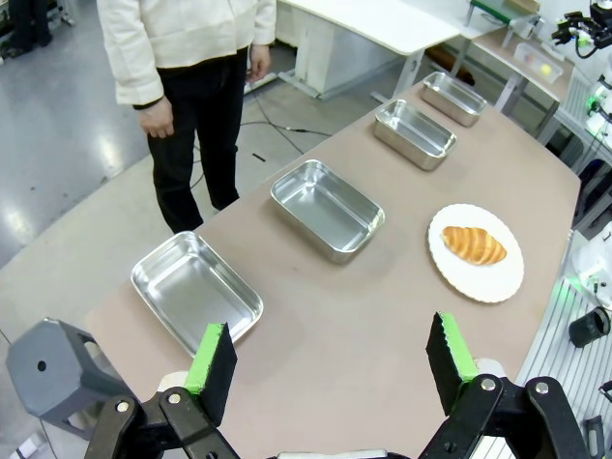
viewer distance to the bread at x=474, y=243: 60.8cm
lens-to-point at x=169, y=336 distance: 47.8cm
the point at x=422, y=131 z distance from camera: 81.7cm
the point at x=250, y=408/the point at x=85, y=229 farther from lens: the point at x=85, y=229
